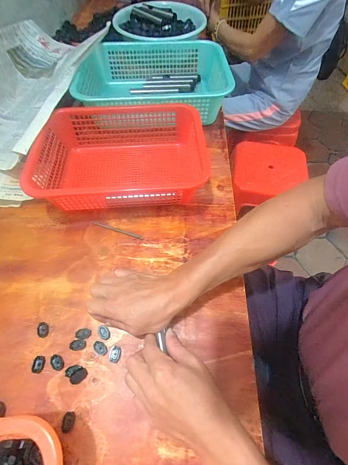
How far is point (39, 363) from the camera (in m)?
0.333
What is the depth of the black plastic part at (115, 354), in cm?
34.3
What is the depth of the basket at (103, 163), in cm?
49.8
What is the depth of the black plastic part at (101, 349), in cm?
34.7
